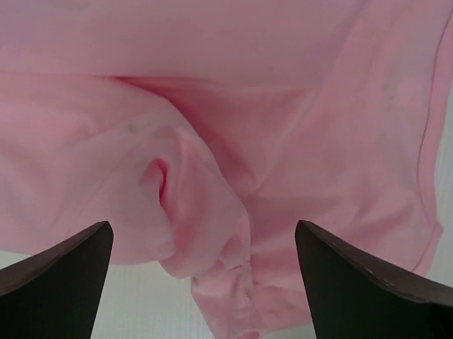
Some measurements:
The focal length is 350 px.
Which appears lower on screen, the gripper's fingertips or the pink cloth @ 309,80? the gripper's fingertips
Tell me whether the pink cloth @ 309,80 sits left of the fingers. no
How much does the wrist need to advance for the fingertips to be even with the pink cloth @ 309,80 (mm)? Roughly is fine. 144 mm
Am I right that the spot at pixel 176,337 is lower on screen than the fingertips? yes
